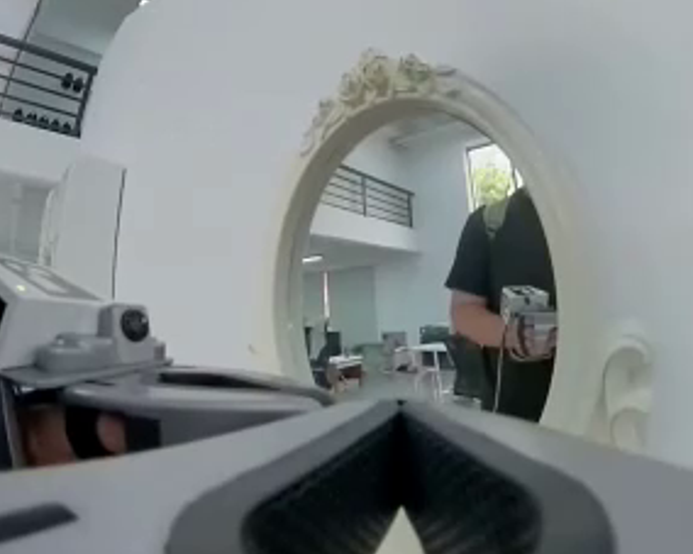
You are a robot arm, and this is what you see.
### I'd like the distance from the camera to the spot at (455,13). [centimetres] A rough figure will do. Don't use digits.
forty-six centimetres

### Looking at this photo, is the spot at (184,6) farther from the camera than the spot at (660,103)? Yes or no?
yes

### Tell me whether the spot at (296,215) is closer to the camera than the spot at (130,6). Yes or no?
yes

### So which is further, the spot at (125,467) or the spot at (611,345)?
the spot at (611,345)

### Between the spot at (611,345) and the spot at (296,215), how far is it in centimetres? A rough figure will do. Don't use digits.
fifty-two centimetres

